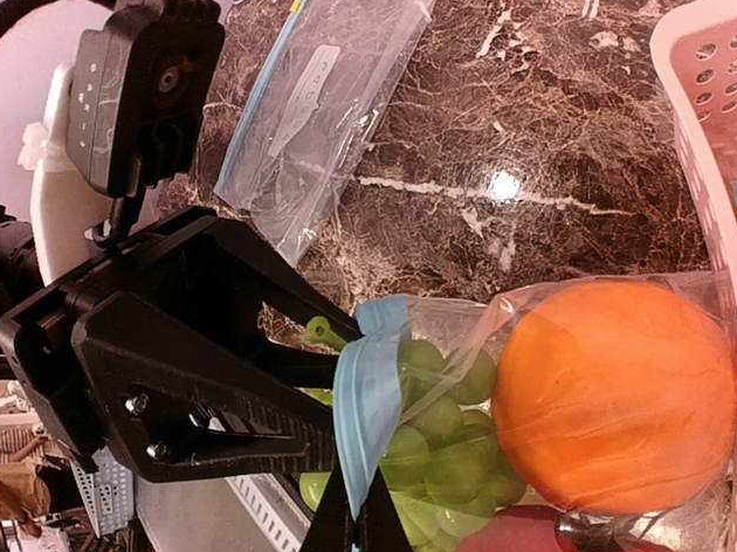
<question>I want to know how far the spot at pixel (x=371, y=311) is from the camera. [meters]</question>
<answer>~0.129 m.</answer>
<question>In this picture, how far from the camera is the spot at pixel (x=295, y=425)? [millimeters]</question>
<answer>~92 mm.</answer>
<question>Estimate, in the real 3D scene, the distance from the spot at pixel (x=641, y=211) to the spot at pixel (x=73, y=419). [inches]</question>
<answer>~9.4 in.</answer>
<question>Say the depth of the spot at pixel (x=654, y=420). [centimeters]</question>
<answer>~7.5 cm.</answer>
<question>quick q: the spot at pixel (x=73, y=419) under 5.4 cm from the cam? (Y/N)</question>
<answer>N.</answer>
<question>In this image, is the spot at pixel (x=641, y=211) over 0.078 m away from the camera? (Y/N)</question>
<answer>Y.</answer>
